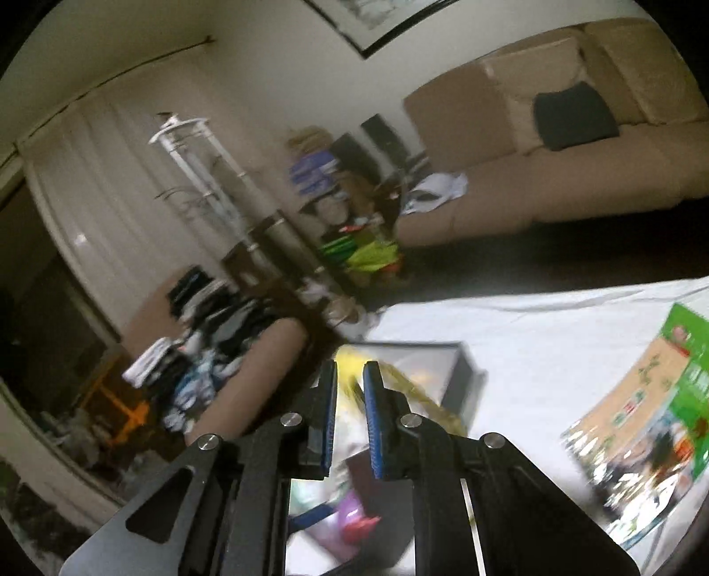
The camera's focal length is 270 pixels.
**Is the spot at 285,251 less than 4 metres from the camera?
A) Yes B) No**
A

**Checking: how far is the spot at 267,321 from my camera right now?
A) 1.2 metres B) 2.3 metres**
A

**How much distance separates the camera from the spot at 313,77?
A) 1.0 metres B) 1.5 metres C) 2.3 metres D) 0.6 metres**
B

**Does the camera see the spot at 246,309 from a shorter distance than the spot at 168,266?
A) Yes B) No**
A

